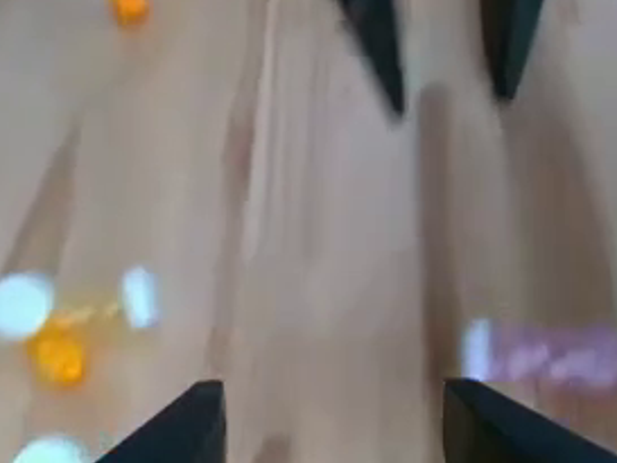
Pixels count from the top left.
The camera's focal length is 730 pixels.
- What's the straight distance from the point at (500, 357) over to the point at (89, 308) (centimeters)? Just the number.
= 19.3
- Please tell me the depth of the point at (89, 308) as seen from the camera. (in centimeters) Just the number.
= 34.9
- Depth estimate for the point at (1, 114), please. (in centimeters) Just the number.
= 43.1
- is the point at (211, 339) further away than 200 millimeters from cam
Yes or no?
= Yes
